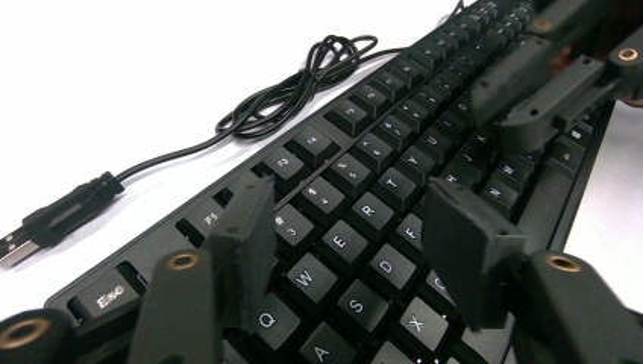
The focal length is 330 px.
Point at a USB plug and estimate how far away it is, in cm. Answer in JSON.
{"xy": [50, 223], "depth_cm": 12.0}
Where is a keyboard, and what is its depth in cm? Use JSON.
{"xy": [360, 308], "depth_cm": 10.8}
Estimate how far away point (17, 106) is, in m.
0.160
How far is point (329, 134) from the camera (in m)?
0.155
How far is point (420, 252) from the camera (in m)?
0.124
